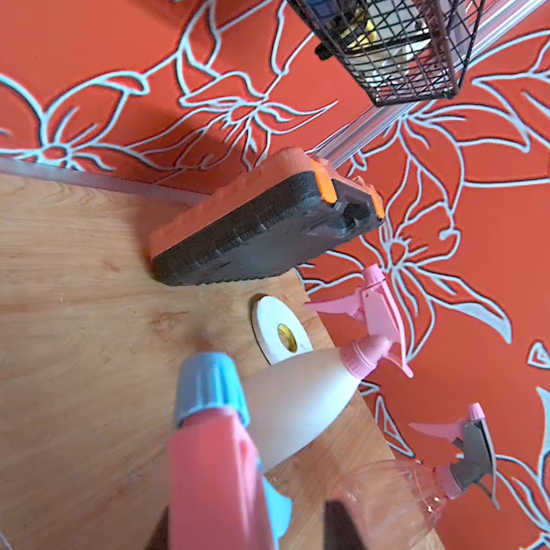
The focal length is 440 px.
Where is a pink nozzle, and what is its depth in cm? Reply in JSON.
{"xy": [359, 354], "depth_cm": 36.7}
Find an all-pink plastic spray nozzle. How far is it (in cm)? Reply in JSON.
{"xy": [369, 305], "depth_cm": 36.3}
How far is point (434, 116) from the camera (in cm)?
72.4
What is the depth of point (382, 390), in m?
0.782
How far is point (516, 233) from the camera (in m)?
0.675
